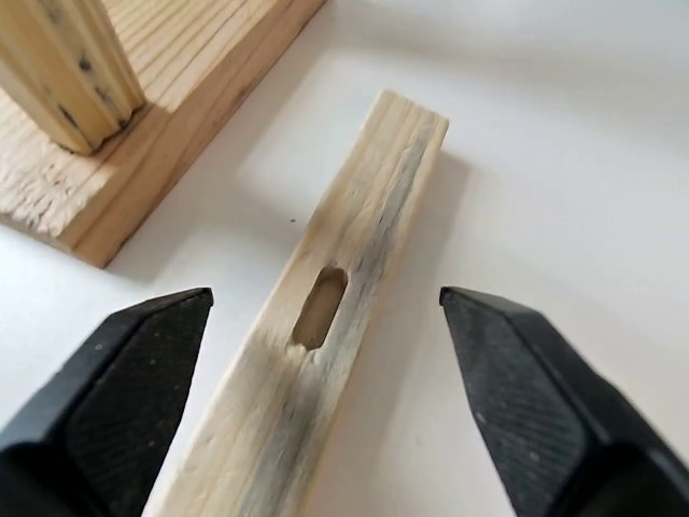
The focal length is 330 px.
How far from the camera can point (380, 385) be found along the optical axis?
0.119 meters

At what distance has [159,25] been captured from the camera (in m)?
0.162

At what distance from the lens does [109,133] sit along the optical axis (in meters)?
0.124

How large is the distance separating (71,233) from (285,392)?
0.091 metres

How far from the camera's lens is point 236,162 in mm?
159

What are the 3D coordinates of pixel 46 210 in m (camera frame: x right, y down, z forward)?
(-0.098, -0.023, 0.111)

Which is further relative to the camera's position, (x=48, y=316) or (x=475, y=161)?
(x=475, y=161)

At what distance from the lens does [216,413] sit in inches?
3.80

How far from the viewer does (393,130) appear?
0.149 meters

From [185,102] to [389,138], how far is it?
9.0 cm

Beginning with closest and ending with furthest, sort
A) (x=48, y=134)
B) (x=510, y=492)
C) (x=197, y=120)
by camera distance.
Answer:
(x=510, y=492), (x=48, y=134), (x=197, y=120)

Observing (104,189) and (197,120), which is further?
(197,120)

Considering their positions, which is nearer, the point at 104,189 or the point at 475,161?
the point at 104,189

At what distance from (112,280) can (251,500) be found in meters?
0.096

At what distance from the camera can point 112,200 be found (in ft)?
0.404

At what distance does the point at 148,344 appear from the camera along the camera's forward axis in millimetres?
68

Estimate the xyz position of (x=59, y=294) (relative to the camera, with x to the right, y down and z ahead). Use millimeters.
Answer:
(-104, 6, 124)

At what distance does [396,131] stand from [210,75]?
8.8 cm

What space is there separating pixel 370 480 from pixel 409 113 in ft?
0.499

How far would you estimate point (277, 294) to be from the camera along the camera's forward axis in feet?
0.371

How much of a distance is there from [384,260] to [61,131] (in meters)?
0.122

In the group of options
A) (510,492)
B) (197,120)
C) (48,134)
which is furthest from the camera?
(197,120)

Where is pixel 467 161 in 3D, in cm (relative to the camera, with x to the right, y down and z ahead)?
(7.0, -6.1, 17.1)
